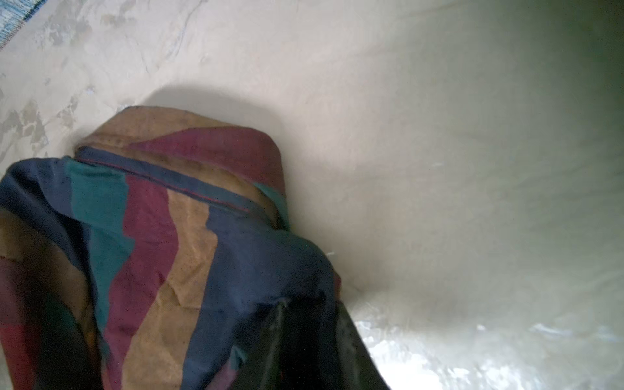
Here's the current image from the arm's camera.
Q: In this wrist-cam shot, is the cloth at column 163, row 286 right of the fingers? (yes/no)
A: no
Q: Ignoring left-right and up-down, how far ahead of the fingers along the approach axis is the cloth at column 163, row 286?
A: Approx. 0.029 m.
